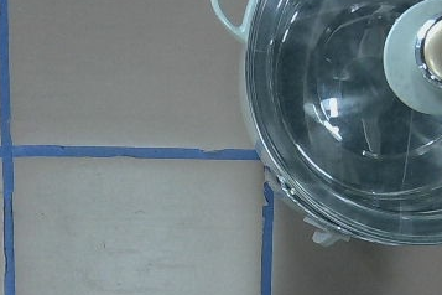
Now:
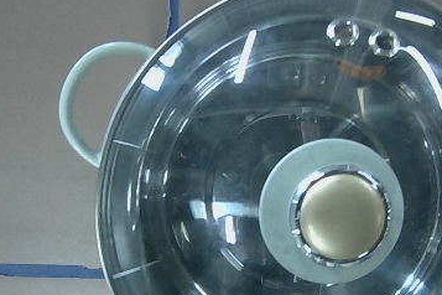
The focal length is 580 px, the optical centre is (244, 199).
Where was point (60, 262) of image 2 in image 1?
[180, 145]
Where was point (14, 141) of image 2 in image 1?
[141, 41]
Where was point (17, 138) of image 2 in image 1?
[144, 38]
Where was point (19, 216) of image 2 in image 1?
[145, 105]
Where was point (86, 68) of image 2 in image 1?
out of view
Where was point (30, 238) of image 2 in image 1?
[155, 125]
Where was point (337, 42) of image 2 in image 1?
out of view
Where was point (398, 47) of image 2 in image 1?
out of view
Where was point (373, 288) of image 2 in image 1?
out of view
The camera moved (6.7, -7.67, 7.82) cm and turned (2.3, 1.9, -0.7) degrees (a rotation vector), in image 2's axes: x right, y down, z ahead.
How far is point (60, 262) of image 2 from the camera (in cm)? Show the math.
In image 1: (180, 145)
Lens distortion: small
With the camera's turn undone = (180, 145) rotated by (-2.3, -1.9, 0.7) degrees = (161, 167)
Shift in x = 161 - 60 = 101 px
Pixels from centre = 161 - 244 = -83 px
Depth = (focal length × move right - pixels from centre × move ahead) / shift = (580 × 6.7 - (-83) × 7.82) / 101 = (3886 - (-649.06)) / 101 = 4535.06 / 101 = 44.9 cm
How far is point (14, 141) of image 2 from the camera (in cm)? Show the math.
In image 1: (141, 41)
Lens distortion: small
With the camera's turn undone = (141, 41) rotated by (-2.3, -1.9, 0.7) degrees = (124, 63)
Shift in x = 124 - 14 = 110 px
Pixels from centre = 124 - 244 = -120 px
Depth = (focal length × move right - pixels from centre × move ahead) / shift = (580 × 6.7 - (-120) × 7.82) / 110 = (3886 - (-938.4)) / 110 = 4824.4 / 110 = 43.9 cm
